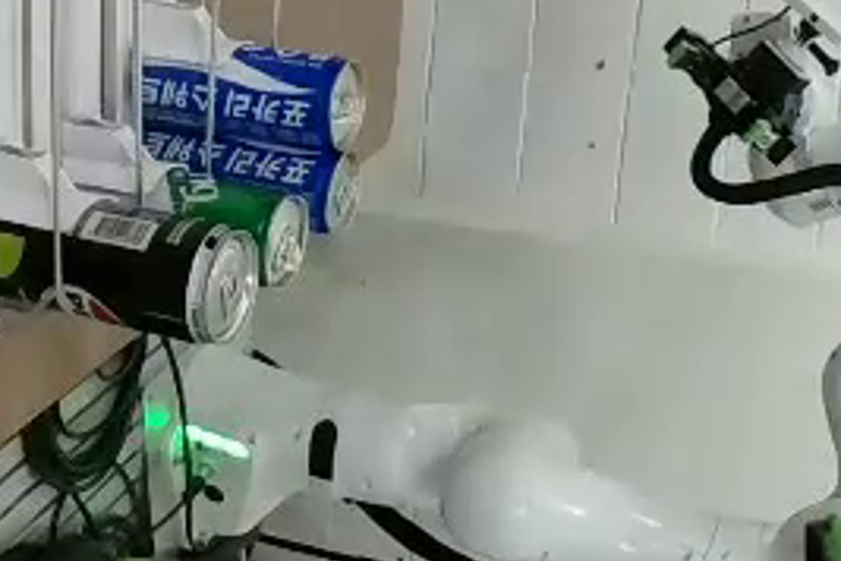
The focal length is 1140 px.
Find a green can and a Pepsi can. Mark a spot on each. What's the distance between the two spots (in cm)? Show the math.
Green can: at (272, 215), depth ≈ 55.3 cm
Pepsi can: at (300, 102), depth ≈ 61.2 cm
Difference in the image plane ≈ 6.1 cm
Depth difference = 61.2 - 55.3 = 5.9 cm
Straight-line distance = sqrt(difference in the image plane^2 + depth difference^2) = sqrt(6.1^2 + 5.9^2) = 8.5 cm
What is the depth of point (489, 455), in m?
1.024
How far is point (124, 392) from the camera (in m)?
0.975
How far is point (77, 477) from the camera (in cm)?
89.9
